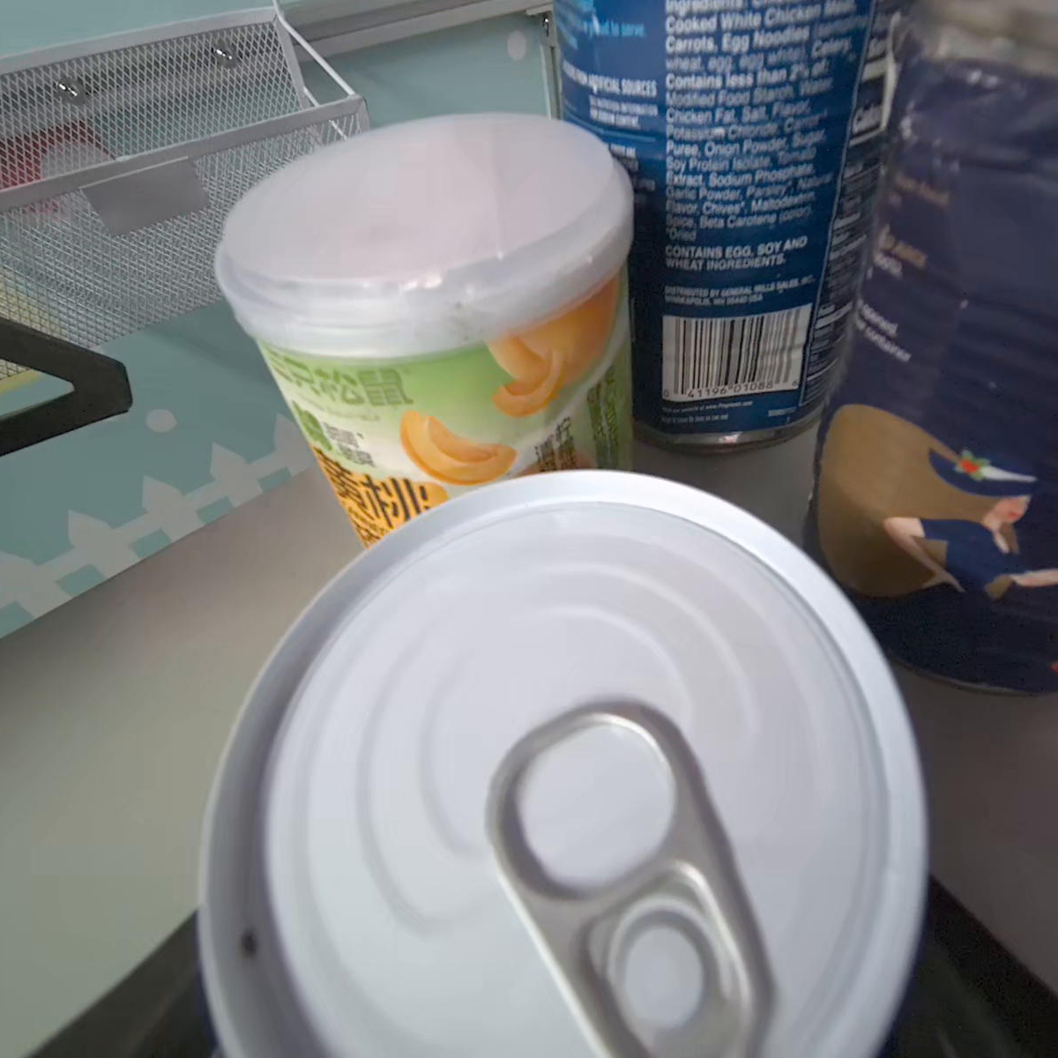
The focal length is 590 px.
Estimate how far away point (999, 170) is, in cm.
7.3
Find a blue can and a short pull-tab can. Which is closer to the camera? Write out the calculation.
Blue can: pixel (727, 97), depth ≈ 11.5 cm
Short pull-tab can: pixel (680, 894), depth ≈ 6.2 cm
Compare the depths: 6.2 < 11.5
Closer: short pull-tab can
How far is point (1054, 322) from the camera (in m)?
0.08
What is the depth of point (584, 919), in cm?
6.1
